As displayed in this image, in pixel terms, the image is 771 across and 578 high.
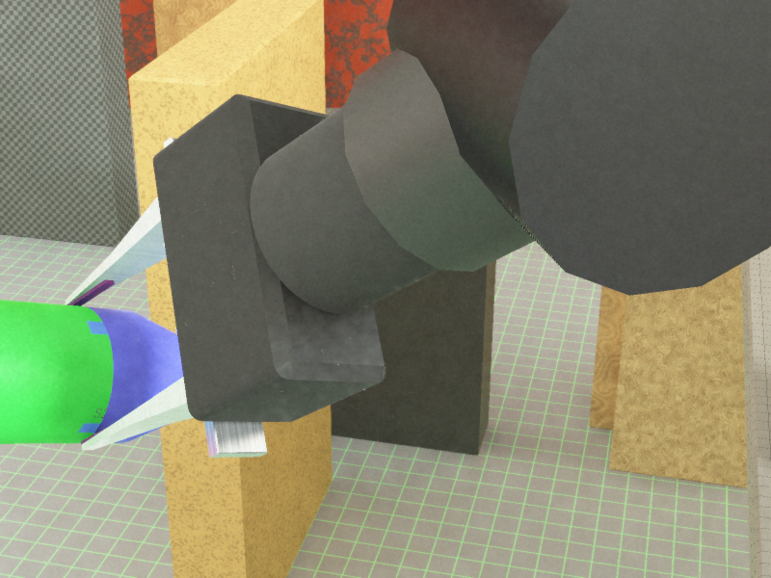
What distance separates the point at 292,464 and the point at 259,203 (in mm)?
1414

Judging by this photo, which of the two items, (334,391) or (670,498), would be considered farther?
(670,498)

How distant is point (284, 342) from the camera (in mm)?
415

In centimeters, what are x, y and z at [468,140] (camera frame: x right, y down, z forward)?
(2.2, -4.0, 33.7)

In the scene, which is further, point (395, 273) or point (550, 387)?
point (550, 387)

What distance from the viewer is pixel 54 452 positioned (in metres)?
2.125

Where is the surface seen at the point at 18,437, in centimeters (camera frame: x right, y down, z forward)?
(-15.1, 6.1, 51.6)

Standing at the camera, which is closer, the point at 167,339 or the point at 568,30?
the point at 568,30

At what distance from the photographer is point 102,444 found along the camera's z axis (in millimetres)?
533

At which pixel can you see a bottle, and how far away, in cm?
[77,370], 51.8 cm

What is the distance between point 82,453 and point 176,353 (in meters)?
1.636

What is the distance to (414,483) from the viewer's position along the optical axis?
2.051 meters

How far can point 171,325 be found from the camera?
148.8 centimetres

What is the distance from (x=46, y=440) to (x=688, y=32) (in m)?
0.337

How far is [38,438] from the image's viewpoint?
1.718ft

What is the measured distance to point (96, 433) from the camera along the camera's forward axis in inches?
20.92

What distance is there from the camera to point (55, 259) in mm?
2797

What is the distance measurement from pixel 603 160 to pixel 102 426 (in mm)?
298
